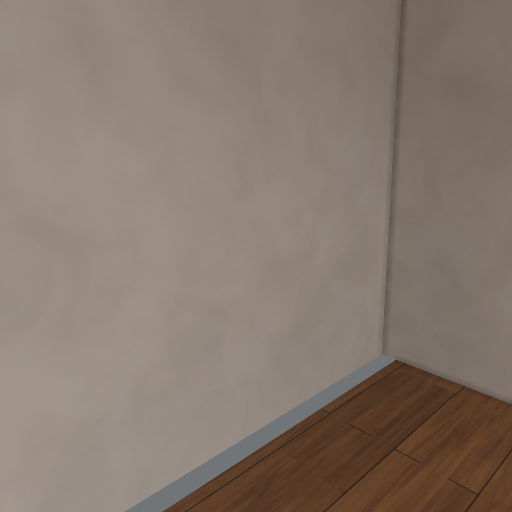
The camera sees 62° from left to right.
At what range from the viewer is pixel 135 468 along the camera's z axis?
162.8 centimetres

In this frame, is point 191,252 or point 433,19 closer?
point 191,252

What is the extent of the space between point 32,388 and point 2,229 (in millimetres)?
497

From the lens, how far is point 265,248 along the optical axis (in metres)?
1.89

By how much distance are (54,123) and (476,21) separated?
192.0 centimetres

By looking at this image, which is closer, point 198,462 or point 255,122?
point 255,122

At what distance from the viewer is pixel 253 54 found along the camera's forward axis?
1661mm

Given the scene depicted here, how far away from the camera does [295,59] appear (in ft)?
5.95

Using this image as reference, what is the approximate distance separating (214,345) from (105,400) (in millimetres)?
476

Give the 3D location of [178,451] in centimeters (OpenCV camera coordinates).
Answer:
(-31.7, 79.9, 175.7)

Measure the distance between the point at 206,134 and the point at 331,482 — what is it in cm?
145.9

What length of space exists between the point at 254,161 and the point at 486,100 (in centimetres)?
118.6

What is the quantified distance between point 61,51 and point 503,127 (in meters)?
1.88

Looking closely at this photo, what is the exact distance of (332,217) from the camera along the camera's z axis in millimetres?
2171

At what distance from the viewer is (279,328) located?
204.6 centimetres

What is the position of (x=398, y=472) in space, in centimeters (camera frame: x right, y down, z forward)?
(59.2, 90.0, 178.5)

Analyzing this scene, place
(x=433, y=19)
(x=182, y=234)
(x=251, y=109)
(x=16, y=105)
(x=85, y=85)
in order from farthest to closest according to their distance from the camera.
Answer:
(x=433, y=19), (x=251, y=109), (x=182, y=234), (x=85, y=85), (x=16, y=105)

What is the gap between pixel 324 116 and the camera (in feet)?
6.55

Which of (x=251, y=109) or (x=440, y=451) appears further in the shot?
(x=440, y=451)

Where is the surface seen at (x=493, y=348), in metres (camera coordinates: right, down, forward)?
(1.234, 0.481, 2.233)

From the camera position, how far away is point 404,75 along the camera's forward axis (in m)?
2.31

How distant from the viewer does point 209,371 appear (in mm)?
1794

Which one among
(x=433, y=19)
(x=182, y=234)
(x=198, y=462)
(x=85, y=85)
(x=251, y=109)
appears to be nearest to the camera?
(x=85, y=85)
